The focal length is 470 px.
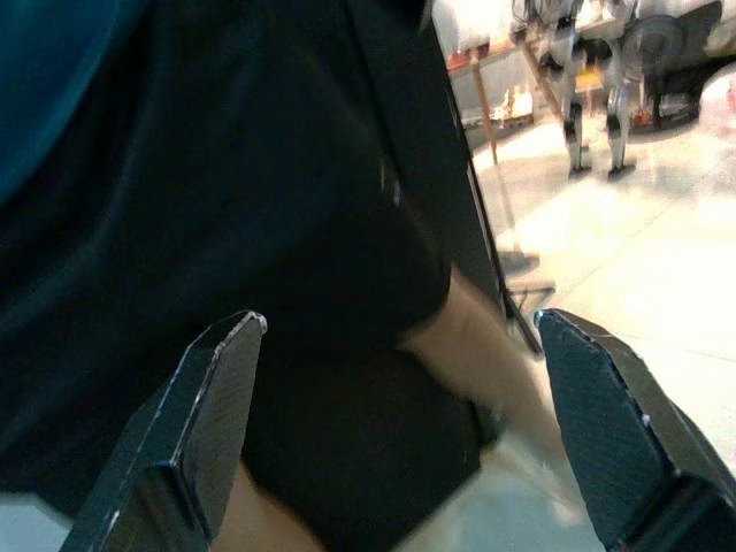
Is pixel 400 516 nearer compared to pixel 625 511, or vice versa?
pixel 625 511

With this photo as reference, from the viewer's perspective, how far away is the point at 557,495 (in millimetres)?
834

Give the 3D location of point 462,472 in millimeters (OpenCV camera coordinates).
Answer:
(159, 352, 841)

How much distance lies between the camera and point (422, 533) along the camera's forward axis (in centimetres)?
84.4

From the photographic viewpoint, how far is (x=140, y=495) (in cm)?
6.5

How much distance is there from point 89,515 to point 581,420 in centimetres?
8.2

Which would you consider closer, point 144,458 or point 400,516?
point 144,458

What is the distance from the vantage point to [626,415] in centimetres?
7.6

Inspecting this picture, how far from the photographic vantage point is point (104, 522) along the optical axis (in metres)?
0.06

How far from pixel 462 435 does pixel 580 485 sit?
774 millimetres

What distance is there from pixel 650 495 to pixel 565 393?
2.8cm

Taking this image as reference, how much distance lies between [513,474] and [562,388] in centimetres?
89.2

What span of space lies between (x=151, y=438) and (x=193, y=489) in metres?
0.01

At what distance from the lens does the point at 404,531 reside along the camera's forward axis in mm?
812

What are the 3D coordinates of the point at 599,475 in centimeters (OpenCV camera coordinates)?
(3.9, 3.5, 8.2)

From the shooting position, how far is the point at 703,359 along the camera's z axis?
3.428 feet

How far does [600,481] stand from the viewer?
0.08 m

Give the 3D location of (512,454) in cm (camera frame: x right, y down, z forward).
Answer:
(26.5, 34.4, 90.0)

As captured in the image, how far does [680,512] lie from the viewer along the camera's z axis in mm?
67
